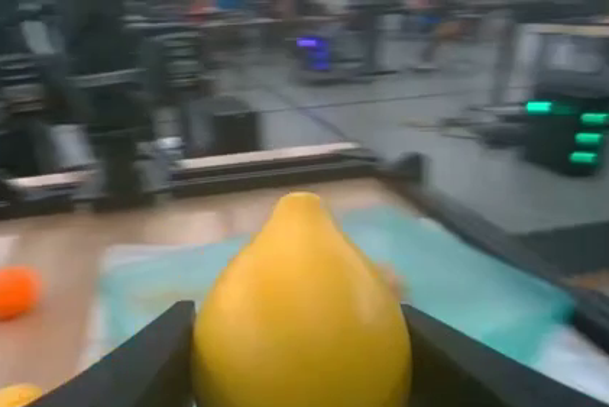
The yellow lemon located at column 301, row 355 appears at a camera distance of 79 mm.
